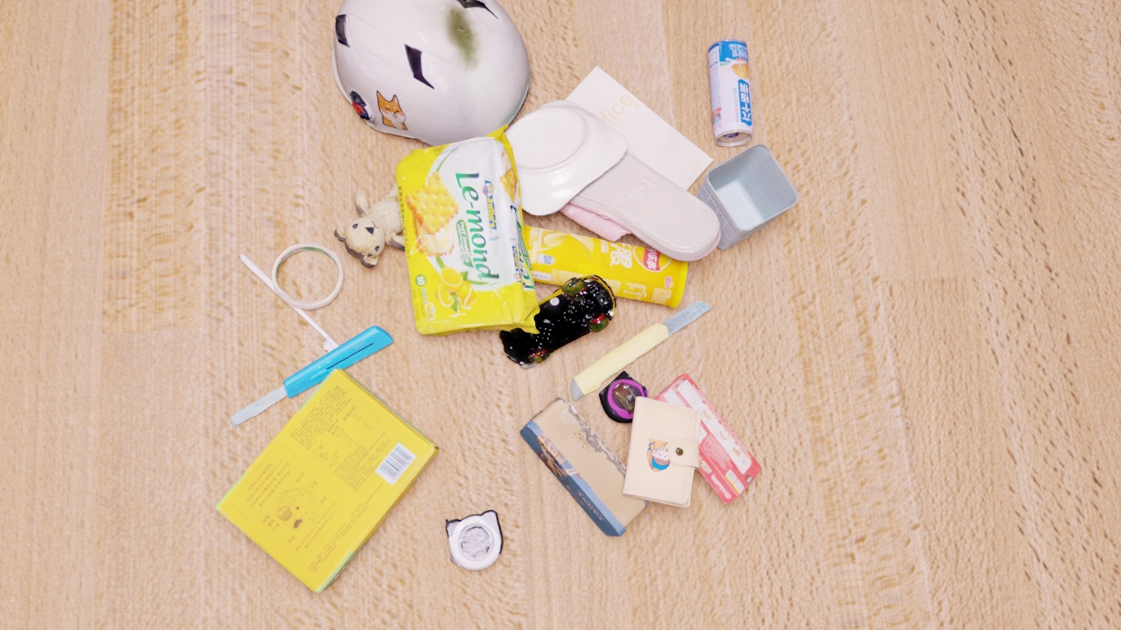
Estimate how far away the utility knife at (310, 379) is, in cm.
98.8
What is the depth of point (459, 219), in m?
0.933
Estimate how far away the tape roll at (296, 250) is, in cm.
101.0
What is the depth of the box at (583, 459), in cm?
95.5
